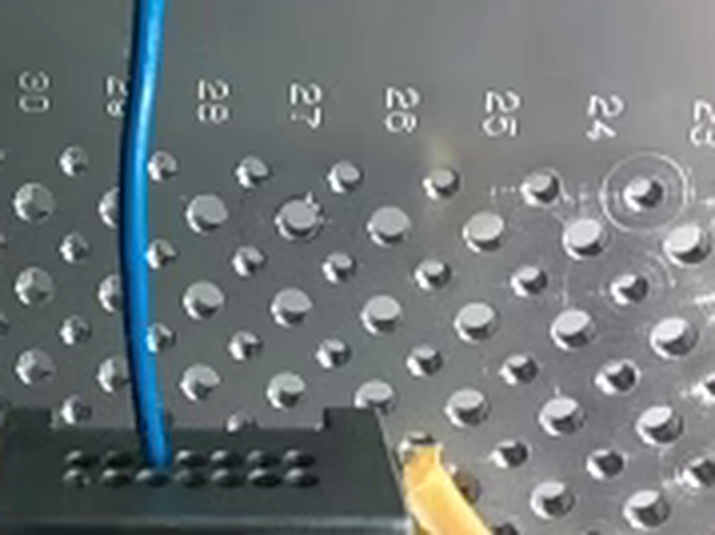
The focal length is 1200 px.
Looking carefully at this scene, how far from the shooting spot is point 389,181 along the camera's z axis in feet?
0.858

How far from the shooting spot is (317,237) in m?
0.265

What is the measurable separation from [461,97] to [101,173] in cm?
7.9

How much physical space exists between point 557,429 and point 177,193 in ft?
0.324

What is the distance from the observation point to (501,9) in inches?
9.91

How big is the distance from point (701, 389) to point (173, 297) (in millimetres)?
115

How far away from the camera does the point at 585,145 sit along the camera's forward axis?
258mm

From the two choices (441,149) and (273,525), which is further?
(441,149)

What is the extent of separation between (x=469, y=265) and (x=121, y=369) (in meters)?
0.083

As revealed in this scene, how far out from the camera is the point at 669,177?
10.20 inches

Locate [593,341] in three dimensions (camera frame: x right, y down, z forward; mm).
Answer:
(50, 16, 269)

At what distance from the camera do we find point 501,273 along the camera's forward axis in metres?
0.266

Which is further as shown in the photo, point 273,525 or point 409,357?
point 409,357

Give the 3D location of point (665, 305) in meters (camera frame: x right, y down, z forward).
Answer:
(0.063, 0.008, 0.266)

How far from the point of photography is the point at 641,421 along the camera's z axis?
0.273m

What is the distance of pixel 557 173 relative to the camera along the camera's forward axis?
0.852 feet
